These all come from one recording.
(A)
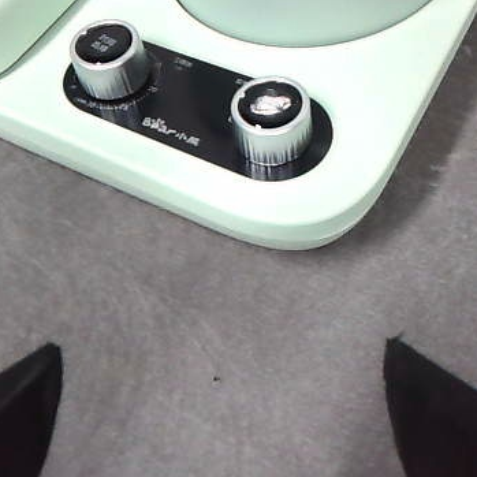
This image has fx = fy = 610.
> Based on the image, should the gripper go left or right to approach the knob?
left
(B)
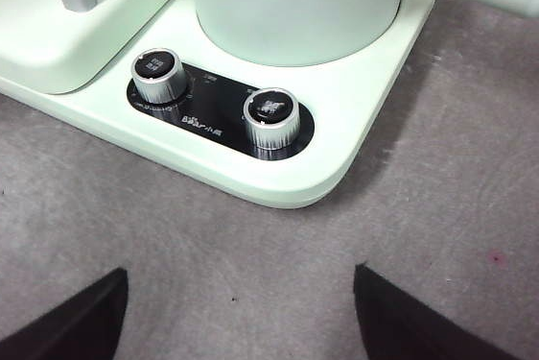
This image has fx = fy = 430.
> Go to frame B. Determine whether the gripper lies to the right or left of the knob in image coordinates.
right
